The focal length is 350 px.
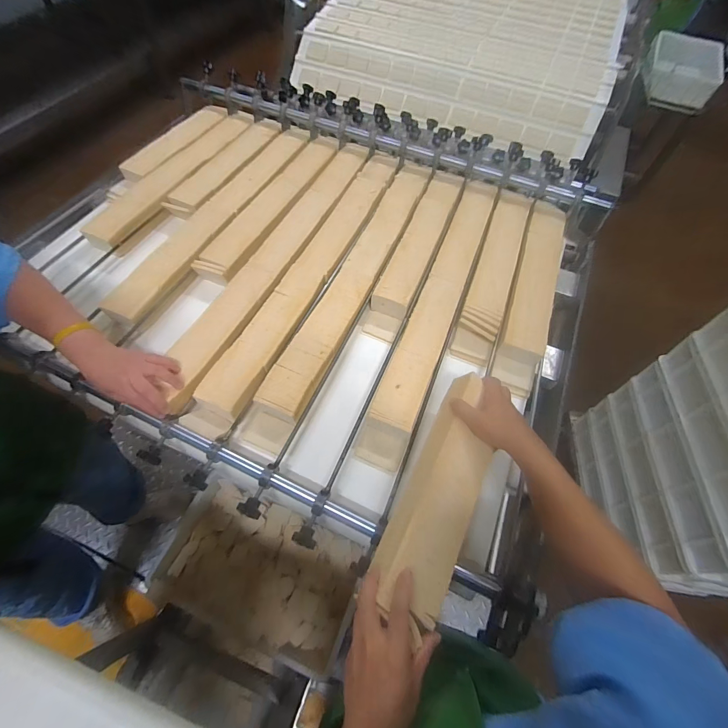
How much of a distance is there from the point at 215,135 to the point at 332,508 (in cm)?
102.6

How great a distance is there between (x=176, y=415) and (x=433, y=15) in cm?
177.0

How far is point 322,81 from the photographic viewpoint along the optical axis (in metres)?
1.31

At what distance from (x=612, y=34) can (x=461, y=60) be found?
708 millimetres

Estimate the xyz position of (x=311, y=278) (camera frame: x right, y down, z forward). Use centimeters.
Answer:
(-10.9, -17.7, 71.9)

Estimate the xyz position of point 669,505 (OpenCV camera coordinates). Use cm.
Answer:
(96.6, 44.8, 110.4)

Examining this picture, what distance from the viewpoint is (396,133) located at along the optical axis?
1063 mm

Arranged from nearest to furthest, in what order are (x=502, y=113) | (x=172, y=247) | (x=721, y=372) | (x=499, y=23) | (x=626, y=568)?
(x=626, y=568) < (x=172, y=247) < (x=721, y=372) < (x=502, y=113) < (x=499, y=23)

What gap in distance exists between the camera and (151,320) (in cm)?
71.5

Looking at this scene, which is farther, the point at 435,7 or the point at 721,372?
the point at 435,7

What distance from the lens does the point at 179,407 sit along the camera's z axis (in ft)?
1.91

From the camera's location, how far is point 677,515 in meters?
1.08

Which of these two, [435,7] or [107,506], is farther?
[435,7]

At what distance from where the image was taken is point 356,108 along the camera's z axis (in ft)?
3.56

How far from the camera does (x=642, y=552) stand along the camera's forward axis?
47.97 inches

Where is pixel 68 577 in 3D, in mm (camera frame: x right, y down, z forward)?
(-789, 568, 931)

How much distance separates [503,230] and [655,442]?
0.96 m

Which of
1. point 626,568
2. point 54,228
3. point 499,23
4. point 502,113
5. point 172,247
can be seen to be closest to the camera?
point 626,568

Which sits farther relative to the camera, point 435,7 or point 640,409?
point 435,7

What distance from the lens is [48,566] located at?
0.86 metres

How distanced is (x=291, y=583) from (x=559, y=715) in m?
1.14

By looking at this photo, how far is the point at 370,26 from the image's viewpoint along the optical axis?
1297 millimetres

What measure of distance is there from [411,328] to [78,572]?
112.3 centimetres
